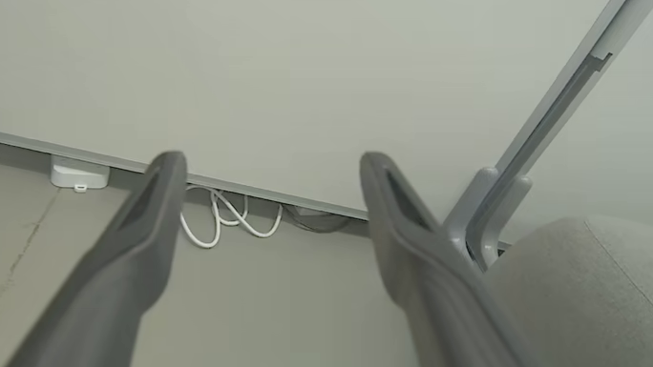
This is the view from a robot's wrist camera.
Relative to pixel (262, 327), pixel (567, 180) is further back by 23 cm.
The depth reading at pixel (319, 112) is 76 cm.
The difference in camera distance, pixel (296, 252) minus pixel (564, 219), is 20 cm.
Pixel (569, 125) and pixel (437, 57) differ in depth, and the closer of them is pixel (437, 57).
